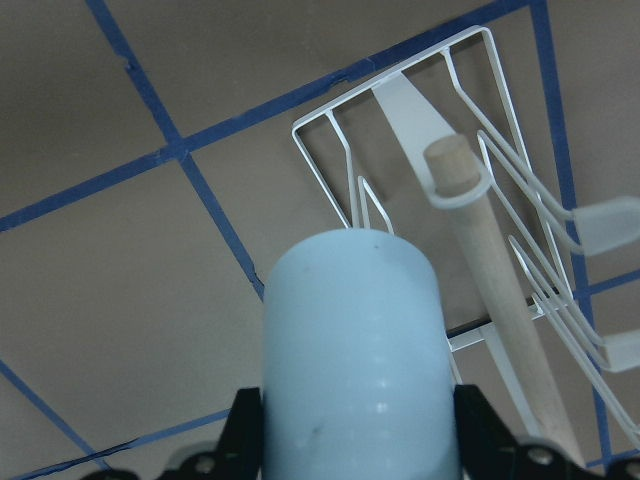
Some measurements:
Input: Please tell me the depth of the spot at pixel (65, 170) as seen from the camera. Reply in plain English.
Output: In this image, the depth of the spot at pixel (65, 170) is roughly 31.4 cm.
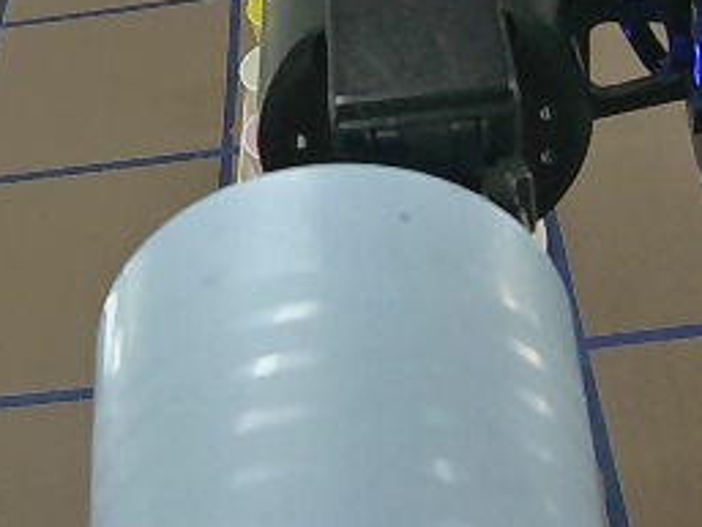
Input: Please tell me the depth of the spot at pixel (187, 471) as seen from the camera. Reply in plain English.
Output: In this image, the depth of the spot at pixel (187, 471) is roughly 14.3 cm.
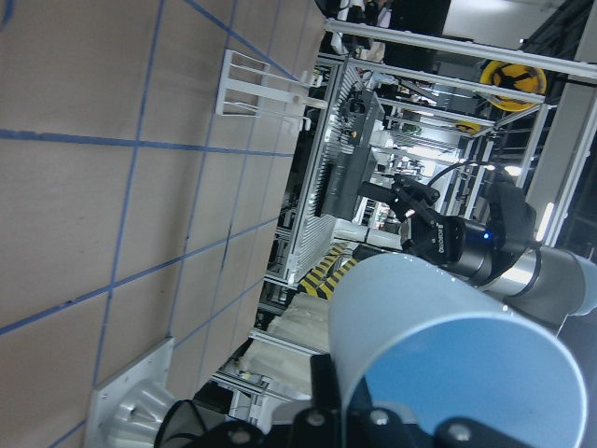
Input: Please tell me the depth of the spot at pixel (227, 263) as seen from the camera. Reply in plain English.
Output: In this image, the depth of the spot at pixel (227, 263) is roughly 122.6 cm.
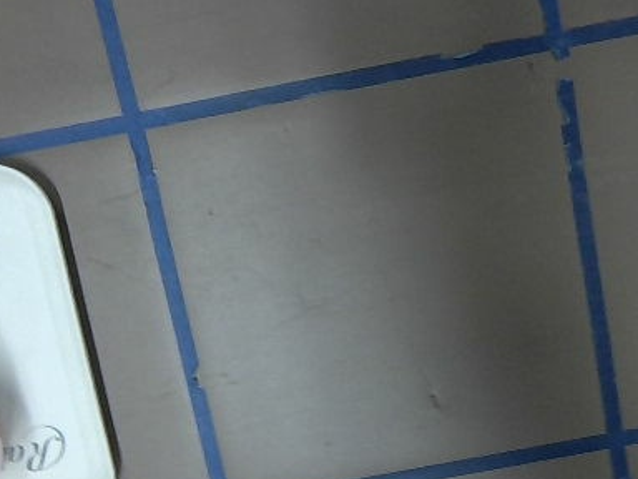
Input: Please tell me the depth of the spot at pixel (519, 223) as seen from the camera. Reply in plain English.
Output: In this image, the depth of the spot at pixel (519, 223) is roughly 44.3 cm.
